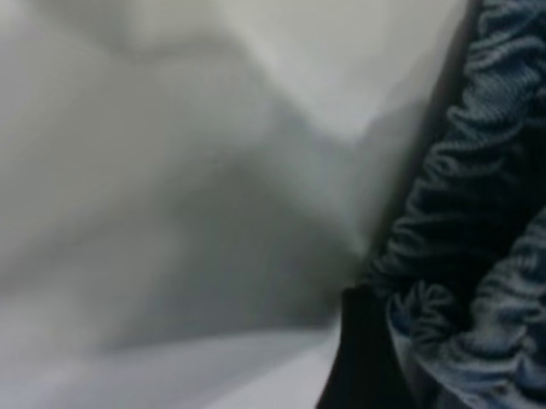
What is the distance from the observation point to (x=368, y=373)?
0.292ft

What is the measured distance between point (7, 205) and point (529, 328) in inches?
4.11

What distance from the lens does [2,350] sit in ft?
0.344

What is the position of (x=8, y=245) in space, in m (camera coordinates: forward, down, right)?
(0.095, 0.006, -0.048)

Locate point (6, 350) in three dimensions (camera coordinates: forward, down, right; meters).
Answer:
(0.105, 0.028, -0.054)

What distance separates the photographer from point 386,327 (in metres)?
0.106

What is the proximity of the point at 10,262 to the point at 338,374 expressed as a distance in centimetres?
6.3

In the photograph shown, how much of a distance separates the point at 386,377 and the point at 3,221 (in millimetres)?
71

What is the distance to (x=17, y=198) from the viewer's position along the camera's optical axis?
9.2 centimetres

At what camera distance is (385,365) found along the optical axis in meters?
0.092

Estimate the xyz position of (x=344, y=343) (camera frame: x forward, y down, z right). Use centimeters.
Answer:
(9.9, 2.5, 1.2)

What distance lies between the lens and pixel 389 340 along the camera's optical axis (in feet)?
0.333

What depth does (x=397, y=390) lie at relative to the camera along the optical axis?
85 mm

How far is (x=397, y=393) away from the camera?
0.276ft

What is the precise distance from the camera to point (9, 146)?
88 millimetres
